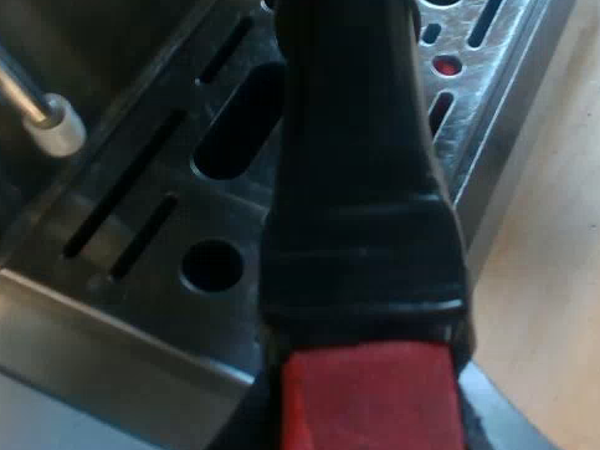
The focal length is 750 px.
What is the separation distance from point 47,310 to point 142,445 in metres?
0.049

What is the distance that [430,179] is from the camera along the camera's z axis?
0.102 meters

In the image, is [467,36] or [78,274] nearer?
[78,274]

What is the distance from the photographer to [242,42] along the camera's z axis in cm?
27.7

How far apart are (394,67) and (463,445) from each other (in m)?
0.056

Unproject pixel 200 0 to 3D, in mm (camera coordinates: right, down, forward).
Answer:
(-37, -83, 285)

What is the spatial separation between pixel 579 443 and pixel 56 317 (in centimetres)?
17.7

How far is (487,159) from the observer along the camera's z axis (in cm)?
25.5

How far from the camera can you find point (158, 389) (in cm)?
21.0

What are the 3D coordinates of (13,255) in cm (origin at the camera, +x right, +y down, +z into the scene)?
(-8.5, 0.9, 23.1)

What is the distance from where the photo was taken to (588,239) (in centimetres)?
30.1

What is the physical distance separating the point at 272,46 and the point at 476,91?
7.5 cm

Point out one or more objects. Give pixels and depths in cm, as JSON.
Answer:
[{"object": "drip tray", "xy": [143, 225], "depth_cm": 23.6}]

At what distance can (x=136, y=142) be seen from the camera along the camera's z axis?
0.830 ft

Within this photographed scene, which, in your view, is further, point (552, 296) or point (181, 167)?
point (552, 296)

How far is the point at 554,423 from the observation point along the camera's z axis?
25.9 cm

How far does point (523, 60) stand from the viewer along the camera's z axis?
0.915 feet
